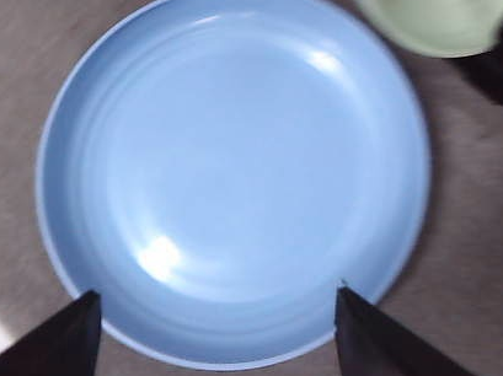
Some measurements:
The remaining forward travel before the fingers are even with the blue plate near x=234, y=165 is 182 mm.
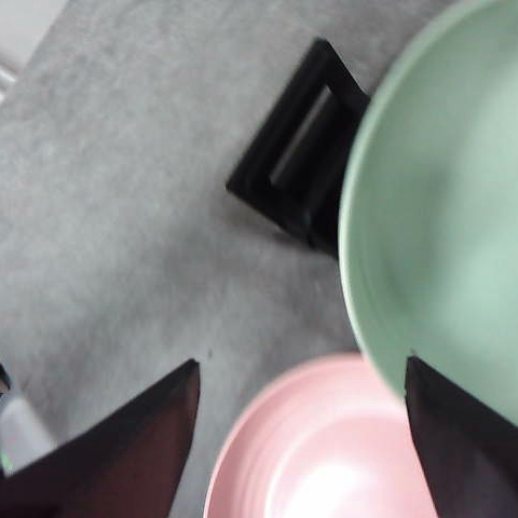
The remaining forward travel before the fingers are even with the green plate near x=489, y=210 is 124 mm.
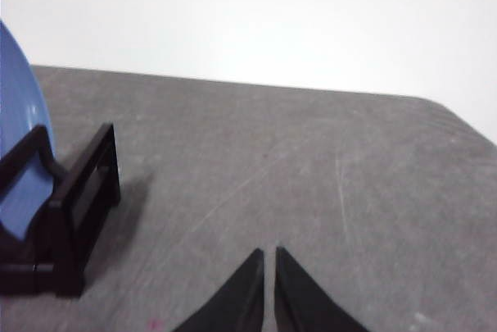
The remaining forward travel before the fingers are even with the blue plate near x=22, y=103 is 216 mm.
